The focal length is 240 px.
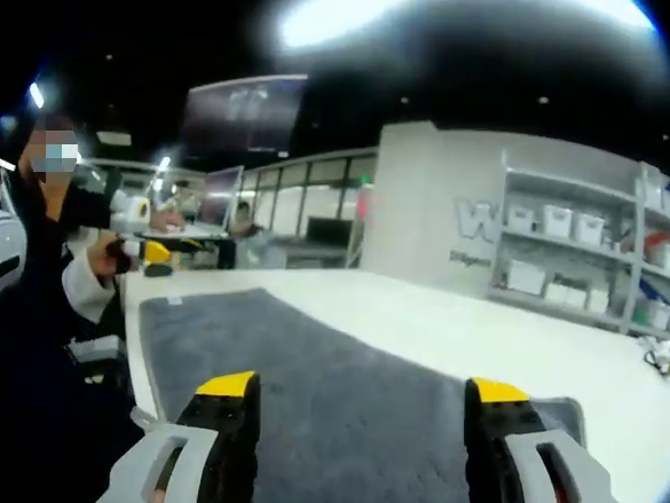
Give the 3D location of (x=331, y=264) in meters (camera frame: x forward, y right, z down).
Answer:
(2.976, -0.042, 0.154)

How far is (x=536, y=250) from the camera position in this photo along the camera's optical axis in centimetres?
192.5

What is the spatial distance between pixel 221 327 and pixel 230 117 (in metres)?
0.812

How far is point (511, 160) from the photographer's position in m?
2.142

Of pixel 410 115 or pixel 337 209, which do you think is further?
pixel 337 209

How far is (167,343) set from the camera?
26.3cm

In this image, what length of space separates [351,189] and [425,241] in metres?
1.745

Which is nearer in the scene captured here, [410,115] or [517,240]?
[517,240]

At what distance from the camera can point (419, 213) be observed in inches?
105.79

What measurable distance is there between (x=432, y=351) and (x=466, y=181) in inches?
107.35

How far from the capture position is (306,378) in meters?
0.264

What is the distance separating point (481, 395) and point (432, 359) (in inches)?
12.87

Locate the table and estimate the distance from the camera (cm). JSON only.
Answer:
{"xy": [489, 325], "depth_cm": 57.0}

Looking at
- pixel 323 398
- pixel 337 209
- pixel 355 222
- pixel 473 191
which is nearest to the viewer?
pixel 323 398

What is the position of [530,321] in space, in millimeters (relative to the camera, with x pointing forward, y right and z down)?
(649, 714, 247)

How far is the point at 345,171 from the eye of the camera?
13.563 ft

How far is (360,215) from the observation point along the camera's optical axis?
9.850 ft

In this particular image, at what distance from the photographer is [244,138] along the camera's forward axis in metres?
0.789
